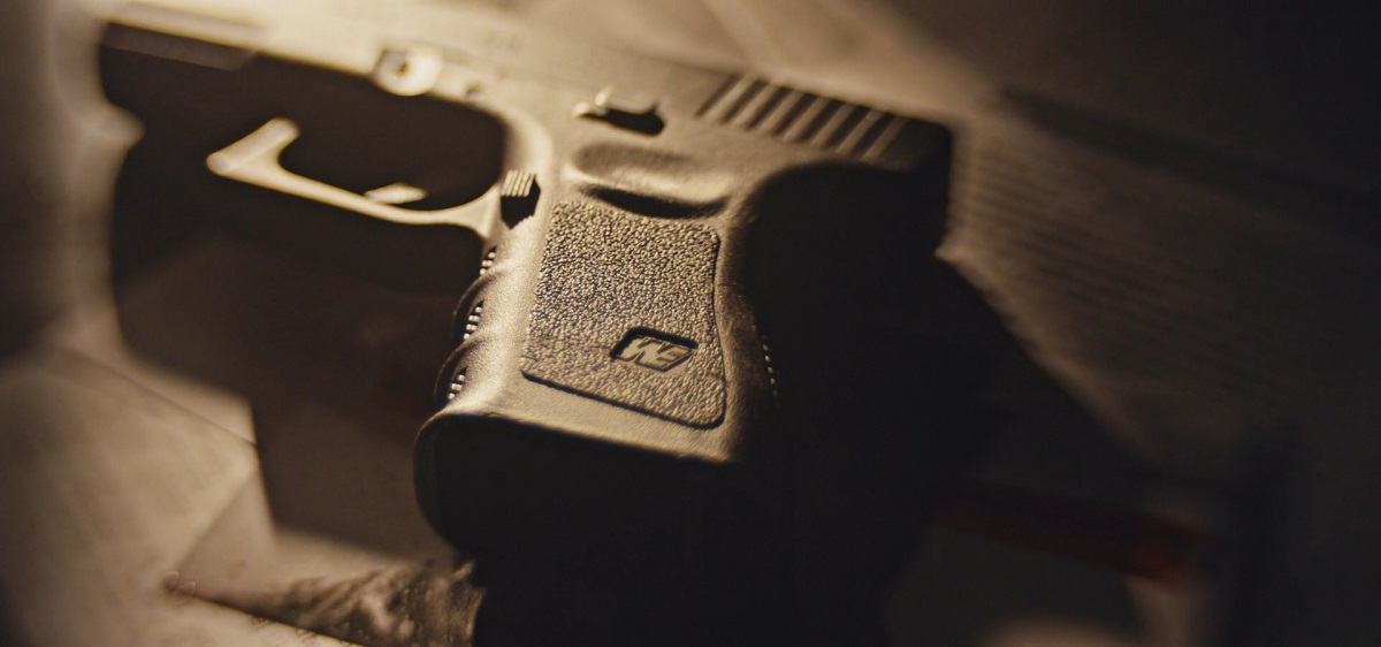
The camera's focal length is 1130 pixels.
Q1. How far into the scene is the textured grip at column 628, row 312, counting from the camera? (Unit: inches) Number only.
A1. 8

